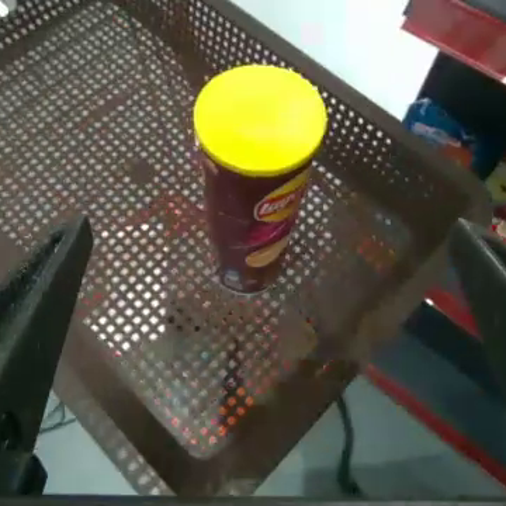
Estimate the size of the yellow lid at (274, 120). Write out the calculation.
Physical size ≈ 7.2 cm
Opposite edges: (194, 120), (326, 120)
Size in pixels = 326 - 194 = 132 px
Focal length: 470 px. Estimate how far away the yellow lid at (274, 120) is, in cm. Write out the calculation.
Depth = focal length · physical size / size in pixels = 470 · 7.2 / 132 = 25.6 cm
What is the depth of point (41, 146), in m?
0.484
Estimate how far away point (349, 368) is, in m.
0.341
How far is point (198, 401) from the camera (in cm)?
39.1
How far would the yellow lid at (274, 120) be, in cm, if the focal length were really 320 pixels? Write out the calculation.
Depth = focal length · physical size / size in pixels = 320 · 7.2 / 132 = 17.5 cm
